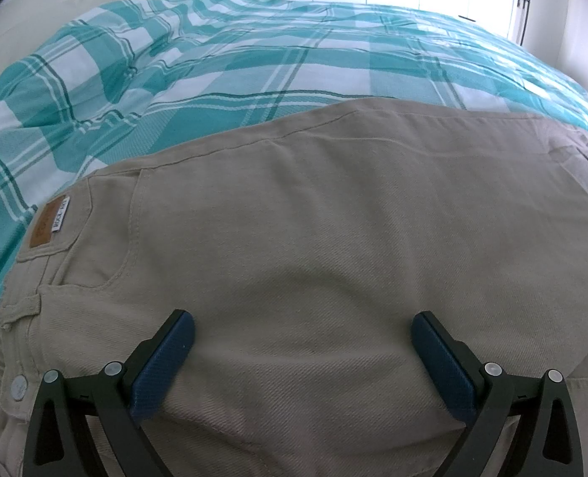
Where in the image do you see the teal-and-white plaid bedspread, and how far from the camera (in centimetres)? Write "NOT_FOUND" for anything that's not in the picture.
(262, 58), 27 centimeters
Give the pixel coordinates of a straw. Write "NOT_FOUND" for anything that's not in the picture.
NOT_FOUND
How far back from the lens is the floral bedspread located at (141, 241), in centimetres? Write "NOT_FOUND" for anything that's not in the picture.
NOT_FOUND
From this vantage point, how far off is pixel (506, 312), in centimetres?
Approximately 8 centimeters
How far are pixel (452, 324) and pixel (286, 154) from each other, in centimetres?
Approximately 13 centimeters
